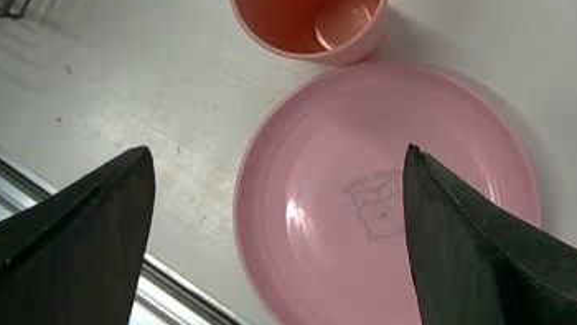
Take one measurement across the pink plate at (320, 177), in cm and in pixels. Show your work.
Real span ≈ 19.9 cm
Opposite edges: (282, 321), (469, 88)
Span in pixels = sqrt((469 - 282)^2 + (321 - 88)^2) = 299 px
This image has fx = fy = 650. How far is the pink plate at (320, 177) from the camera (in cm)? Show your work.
Depth = focal length * real span / span in pixels = 650 * 19.9 / 299 = 43.3 cm
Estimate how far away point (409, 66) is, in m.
0.433
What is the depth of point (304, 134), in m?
0.462
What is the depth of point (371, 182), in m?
0.448
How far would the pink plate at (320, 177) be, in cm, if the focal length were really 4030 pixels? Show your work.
Depth = focal length * real span / span in pixels = 4030 * 19.9 / 299 = 268.2 cm
